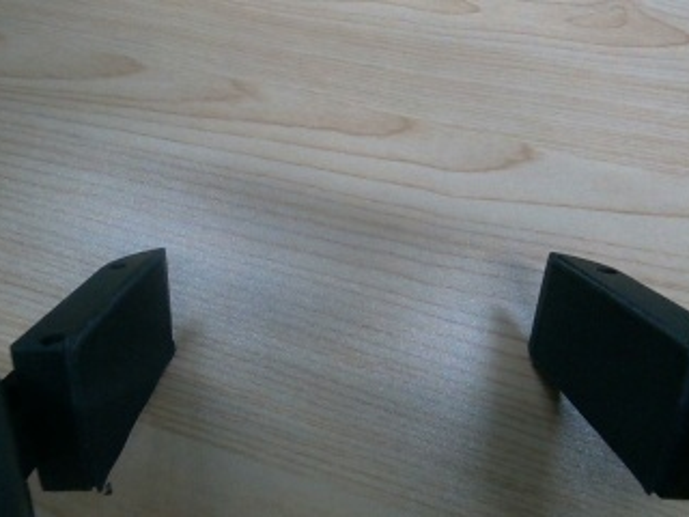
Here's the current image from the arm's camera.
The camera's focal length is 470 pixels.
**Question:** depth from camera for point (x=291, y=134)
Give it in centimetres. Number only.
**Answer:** 13.0

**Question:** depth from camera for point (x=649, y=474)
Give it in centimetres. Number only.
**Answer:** 6.9

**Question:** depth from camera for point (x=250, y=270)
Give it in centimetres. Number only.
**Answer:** 11.0

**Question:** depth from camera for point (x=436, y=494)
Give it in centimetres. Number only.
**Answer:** 9.1

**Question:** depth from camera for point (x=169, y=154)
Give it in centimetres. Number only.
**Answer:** 12.4

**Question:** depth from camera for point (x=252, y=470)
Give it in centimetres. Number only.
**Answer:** 9.0

